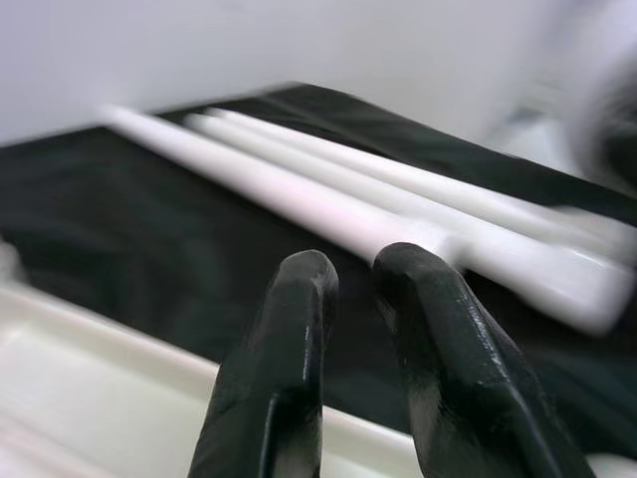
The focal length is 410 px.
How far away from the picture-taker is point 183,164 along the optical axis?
37.9cm

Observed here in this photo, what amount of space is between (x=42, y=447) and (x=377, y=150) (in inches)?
15.67

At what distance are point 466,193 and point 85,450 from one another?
0.295m

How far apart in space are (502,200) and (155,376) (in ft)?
0.888

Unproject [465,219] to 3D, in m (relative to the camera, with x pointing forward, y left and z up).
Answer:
(0.297, -0.106, 0.013)

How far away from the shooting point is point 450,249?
260 mm

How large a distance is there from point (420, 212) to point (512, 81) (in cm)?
65.9

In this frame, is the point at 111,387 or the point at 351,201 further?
the point at 351,201

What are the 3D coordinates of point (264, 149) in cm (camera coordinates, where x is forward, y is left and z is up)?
(40.8, 5.8, 8.9)

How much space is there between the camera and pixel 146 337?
9.17 inches

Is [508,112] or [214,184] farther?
[508,112]

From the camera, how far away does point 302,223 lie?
31.0 cm

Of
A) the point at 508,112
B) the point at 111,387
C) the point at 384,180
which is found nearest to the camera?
the point at 111,387

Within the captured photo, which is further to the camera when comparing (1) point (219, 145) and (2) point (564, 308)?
(1) point (219, 145)

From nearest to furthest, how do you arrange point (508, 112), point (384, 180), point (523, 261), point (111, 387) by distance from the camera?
point (111, 387)
point (523, 261)
point (384, 180)
point (508, 112)

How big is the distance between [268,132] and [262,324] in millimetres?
388

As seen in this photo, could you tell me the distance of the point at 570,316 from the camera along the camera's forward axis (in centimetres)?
24.3

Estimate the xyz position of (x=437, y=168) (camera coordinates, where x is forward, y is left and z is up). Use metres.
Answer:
(0.443, -0.127, 0.075)

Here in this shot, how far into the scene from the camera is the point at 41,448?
16.9cm

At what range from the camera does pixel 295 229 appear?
318mm

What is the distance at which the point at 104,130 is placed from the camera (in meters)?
0.426

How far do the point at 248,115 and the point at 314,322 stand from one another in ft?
1.580

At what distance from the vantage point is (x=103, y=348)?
0.197 meters
